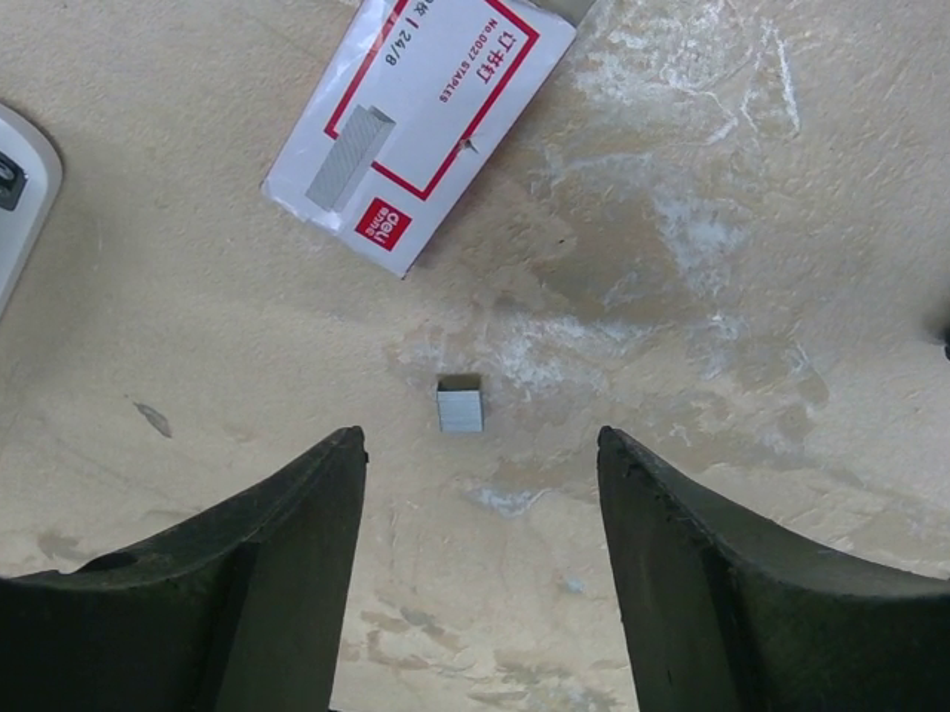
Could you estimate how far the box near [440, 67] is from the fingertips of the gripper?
approx 89 mm
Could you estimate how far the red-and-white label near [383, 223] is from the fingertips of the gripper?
approx 63 mm
